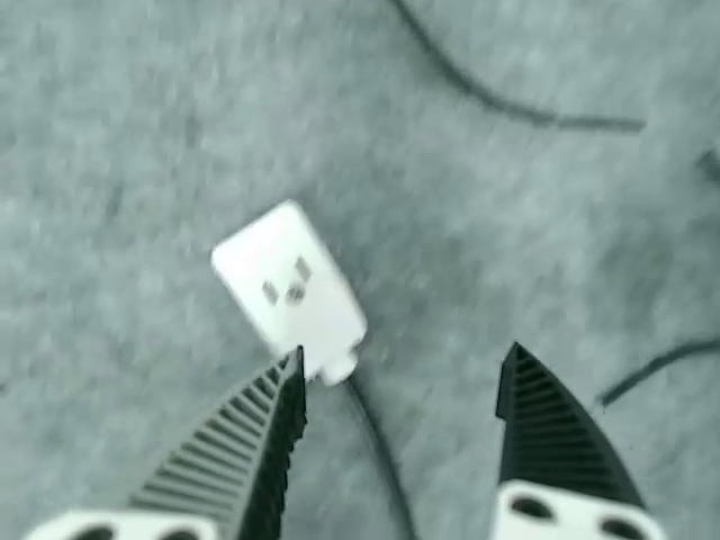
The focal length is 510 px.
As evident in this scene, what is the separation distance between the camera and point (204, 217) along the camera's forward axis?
0.169 m

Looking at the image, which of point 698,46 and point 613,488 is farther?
point 698,46

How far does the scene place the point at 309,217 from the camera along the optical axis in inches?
7.02

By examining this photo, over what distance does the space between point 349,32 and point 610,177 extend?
0.120 m

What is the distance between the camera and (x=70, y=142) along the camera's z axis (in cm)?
16.0

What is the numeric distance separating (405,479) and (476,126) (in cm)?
13.4

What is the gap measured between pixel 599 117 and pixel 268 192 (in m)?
0.139

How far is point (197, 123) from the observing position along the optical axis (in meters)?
0.170

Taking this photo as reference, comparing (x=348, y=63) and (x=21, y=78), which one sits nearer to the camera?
(x=21, y=78)

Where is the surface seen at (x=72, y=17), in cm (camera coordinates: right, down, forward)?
(-9.1, -8.0, 16.2)

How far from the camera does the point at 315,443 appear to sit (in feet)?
0.576

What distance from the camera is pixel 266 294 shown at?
15.5cm

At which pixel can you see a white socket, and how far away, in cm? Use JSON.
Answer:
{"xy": [289, 281], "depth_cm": 15.7}

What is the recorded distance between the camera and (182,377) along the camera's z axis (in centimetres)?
16.6

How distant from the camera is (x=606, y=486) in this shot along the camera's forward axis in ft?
0.248

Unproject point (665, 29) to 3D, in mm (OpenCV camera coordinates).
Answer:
(133, -103, 219)

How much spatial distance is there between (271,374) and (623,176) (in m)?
0.175

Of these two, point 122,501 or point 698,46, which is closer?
point 122,501
